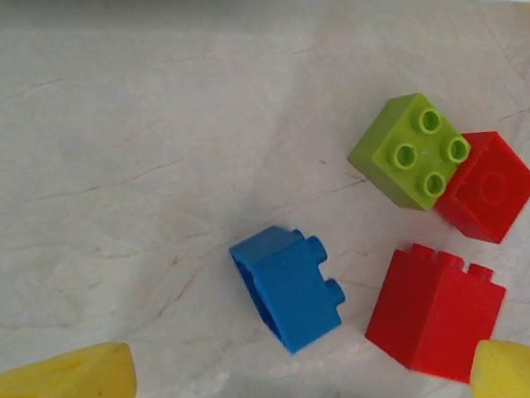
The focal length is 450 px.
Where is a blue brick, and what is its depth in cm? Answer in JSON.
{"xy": [276, 262], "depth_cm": 13.4}
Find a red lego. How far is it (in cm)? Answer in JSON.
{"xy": [436, 309], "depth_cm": 15.6}
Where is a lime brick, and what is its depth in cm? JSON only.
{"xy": [411, 150], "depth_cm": 15.7}
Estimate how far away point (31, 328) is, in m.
0.14
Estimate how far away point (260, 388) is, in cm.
16.8
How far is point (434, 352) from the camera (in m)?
0.16
